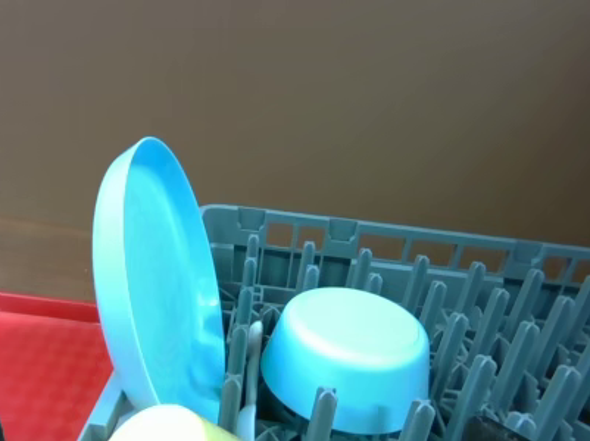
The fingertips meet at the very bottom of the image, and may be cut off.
(1) What's the sideways correction so the jaws line up with the plate seen at (150,280)?
Options: left by 5 centimeters | right by 5 centimeters
Solution: left by 5 centimeters
(2) What advance is still needed to bring the fingertips level with the plate seen at (150,280)?
Options: 6 centimeters | 20 centimeters | 11 centimeters | 35 centimeters
Solution: 20 centimeters
